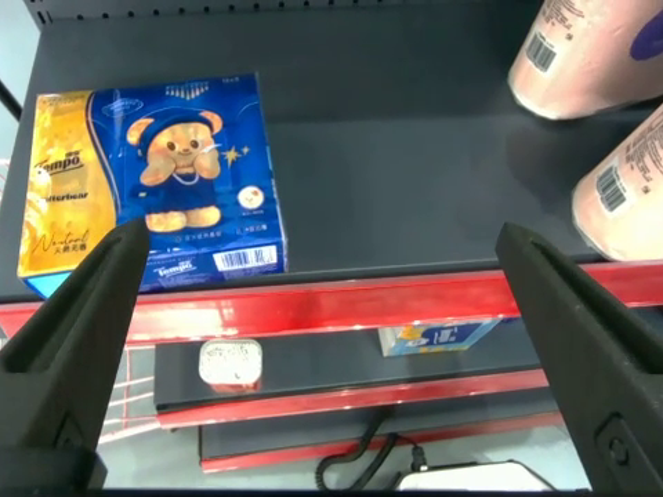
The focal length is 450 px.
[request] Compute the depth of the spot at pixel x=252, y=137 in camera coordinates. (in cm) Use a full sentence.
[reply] Along the camera's viewing axis, the spot at pixel x=252, y=137 is 29.0 cm out.
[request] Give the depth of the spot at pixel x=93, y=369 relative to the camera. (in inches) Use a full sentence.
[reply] The distance from the camera to the spot at pixel x=93, y=369 is 3.4 in.
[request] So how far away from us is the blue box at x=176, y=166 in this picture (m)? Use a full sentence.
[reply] The blue box at x=176, y=166 has a depth from the camera of 0.276 m.
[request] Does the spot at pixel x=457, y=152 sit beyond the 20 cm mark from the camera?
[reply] yes
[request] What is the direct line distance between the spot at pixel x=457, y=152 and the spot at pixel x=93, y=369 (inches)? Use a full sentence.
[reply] The actual distance between the spot at pixel x=457, y=152 and the spot at pixel x=93, y=369 is close to 13.0 in.
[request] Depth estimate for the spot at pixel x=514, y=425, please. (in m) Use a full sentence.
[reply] From where the picture was taken, the spot at pixel x=514, y=425 is about 1.131 m away.
